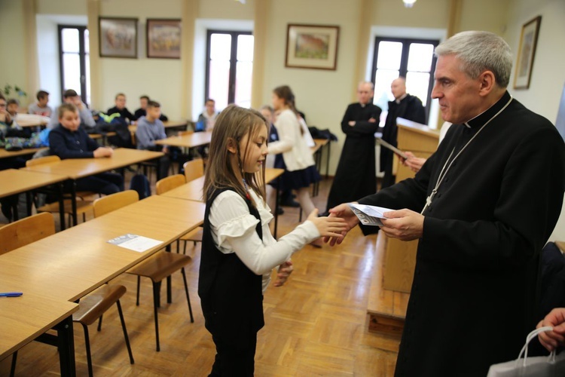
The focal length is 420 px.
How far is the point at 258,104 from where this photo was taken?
26.5 ft

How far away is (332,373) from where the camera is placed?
2.36 meters

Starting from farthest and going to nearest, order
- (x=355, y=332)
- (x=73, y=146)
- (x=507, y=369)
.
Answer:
(x=73, y=146) → (x=355, y=332) → (x=507, y=369)

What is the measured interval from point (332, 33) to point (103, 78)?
193 inches

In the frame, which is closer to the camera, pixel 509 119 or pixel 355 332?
pixel 509 119

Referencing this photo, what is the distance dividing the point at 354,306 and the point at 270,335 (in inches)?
30.0

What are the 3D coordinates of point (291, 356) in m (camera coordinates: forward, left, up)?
(2.50, -0.05, -1.00)

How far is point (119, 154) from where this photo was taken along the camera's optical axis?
4.92 metres

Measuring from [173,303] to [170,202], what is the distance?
74 cm

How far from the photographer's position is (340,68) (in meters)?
7.62

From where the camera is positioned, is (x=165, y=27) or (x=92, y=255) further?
(x=165, y=27)

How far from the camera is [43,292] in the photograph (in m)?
1.60

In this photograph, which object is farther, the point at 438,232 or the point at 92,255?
the point at 92,255

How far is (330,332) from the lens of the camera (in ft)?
9.15

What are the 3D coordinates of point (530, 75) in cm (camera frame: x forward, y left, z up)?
(479, -283, 129)

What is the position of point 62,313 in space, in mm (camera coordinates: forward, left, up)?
(1452, 762, -431)

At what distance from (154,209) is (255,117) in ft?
4.89

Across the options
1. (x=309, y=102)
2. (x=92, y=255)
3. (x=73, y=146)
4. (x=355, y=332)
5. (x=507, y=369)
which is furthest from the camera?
(x=309, y=102)

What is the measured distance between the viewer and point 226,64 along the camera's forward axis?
8.86 meters

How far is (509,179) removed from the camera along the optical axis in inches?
45.5

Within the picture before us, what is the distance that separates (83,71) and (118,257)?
9050 mm

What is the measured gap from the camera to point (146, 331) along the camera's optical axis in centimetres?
268

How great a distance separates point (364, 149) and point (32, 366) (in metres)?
3.73
